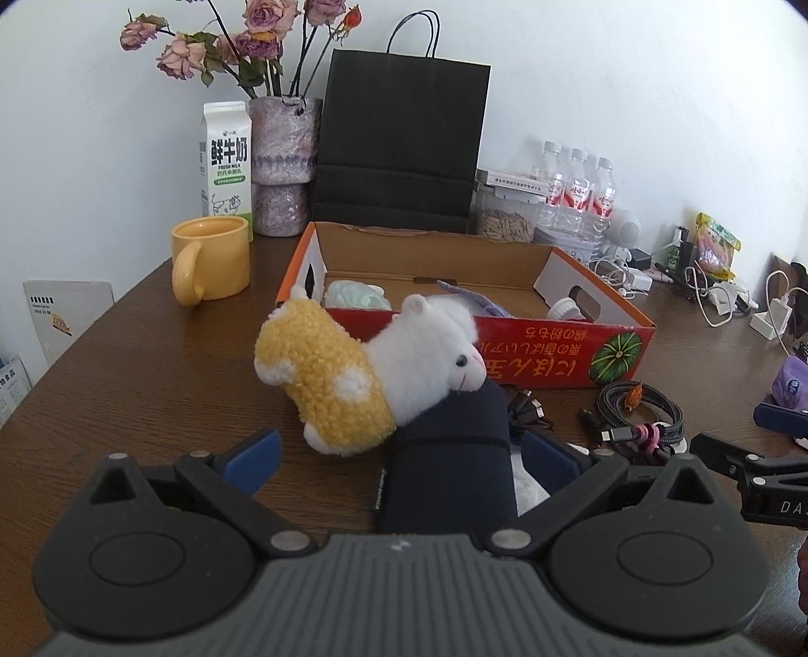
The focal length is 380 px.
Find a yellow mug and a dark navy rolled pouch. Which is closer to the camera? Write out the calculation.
Yellow mug: pixel (212, 261), depth ≈ 36.5 cm
Dark navy rolled pouch: pixel (450, 455), depth ≈ 19.5 cm
Compare the depths: 19.5 < 36.5
Closer to the camera: dark navy rolled pouch
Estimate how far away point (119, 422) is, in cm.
21.8
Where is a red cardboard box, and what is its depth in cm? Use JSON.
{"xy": [536, 349], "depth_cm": 28.6}
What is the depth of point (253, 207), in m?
0.597
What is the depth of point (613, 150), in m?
0.631
